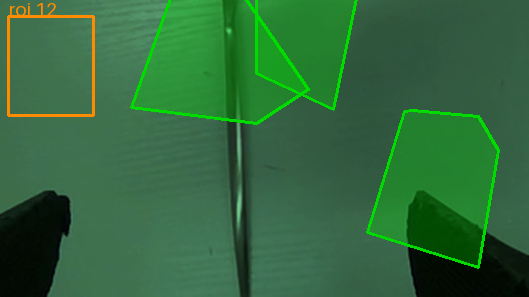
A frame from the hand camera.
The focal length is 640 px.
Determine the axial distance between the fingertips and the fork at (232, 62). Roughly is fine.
5 inches

